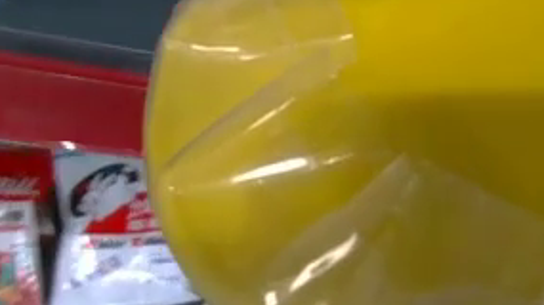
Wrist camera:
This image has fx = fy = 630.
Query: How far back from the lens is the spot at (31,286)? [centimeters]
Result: Around 64.6 centimeters
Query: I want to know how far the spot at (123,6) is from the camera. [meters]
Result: Around 0.307 meters
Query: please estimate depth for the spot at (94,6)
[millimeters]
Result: Around 305 millimeters
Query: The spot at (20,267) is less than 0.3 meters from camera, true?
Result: No
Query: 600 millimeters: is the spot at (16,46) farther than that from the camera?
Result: No
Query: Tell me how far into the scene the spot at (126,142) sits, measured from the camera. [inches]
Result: Around 12.2 inches
